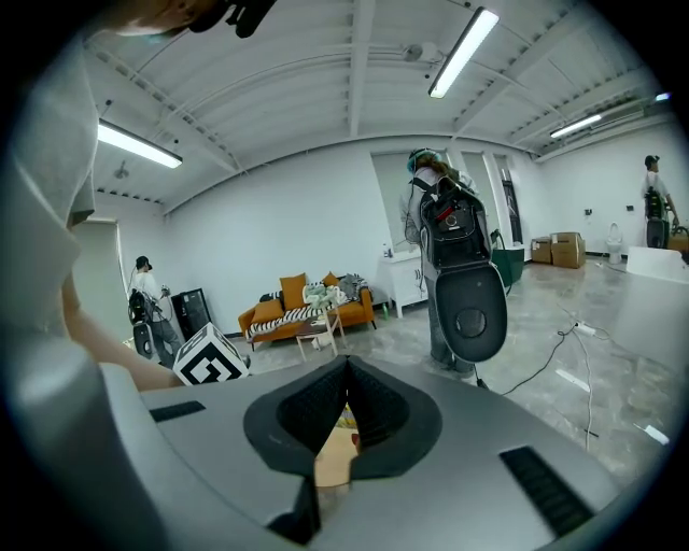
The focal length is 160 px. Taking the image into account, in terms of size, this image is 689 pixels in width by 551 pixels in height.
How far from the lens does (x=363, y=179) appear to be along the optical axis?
7.438 ft

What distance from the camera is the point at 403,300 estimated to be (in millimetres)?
2050

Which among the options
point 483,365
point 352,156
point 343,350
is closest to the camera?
point 483,365

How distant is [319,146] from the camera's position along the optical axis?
85.04 inches

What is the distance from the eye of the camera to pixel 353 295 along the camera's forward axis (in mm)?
2051

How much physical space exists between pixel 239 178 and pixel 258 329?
2444 mm

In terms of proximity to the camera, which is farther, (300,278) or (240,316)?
(300,278)

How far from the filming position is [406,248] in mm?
2441

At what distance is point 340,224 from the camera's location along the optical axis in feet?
7.665

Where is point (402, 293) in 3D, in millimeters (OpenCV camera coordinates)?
(693, 200, 2035)

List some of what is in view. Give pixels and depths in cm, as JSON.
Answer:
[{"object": "orange sofa", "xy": [307, 307], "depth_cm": 215.8}]

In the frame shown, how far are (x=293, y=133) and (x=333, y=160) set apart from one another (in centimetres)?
73.0

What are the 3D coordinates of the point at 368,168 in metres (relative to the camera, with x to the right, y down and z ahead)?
(0.316, -1.712, 2.249)

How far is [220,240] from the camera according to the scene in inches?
89.26

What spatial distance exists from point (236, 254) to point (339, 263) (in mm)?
1692

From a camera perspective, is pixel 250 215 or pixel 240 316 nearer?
pixel 240 316

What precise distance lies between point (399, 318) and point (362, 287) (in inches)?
27.67

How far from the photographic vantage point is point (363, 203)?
2314 millimetres
